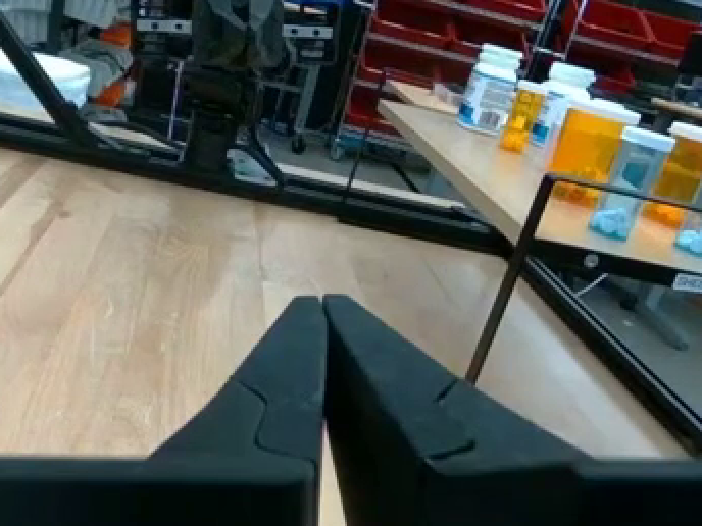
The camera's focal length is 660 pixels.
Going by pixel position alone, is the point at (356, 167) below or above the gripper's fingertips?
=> above
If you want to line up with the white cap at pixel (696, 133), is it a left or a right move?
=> right
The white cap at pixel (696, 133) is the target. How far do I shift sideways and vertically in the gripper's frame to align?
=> right: 0.287 m and down: 0.052 m
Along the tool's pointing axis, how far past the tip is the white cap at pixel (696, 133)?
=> approximately 0.336 m
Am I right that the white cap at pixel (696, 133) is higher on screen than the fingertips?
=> yes
